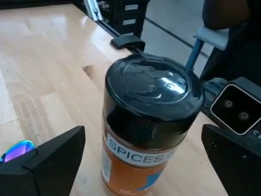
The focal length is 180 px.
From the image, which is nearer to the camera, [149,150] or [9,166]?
[9,166]

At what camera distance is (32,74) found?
0.222m

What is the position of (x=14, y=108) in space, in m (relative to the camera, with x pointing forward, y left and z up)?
(0.181, 0.122, -0.011)

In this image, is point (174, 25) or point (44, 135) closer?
point (44, 135)

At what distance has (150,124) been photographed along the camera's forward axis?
0.070 meters

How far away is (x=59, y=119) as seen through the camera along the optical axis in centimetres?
17.9

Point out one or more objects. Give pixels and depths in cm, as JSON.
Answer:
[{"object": "jar", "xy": [149, 128], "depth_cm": 7.1}]

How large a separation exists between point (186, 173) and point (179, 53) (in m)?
1.939

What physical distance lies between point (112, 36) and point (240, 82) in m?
0.228

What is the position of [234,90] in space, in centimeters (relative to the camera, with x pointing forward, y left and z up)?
(17.4, -10.2, 0.8)

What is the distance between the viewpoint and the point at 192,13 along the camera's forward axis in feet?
9.444

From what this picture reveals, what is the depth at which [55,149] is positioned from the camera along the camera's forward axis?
0.238 feet

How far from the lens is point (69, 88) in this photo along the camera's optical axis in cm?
21.2

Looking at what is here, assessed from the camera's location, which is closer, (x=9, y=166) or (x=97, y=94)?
(x=9, y=166)

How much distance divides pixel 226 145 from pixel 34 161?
0.083 meters

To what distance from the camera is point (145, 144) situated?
7.9 cm

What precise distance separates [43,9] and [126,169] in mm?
400

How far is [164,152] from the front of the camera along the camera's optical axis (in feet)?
0.280
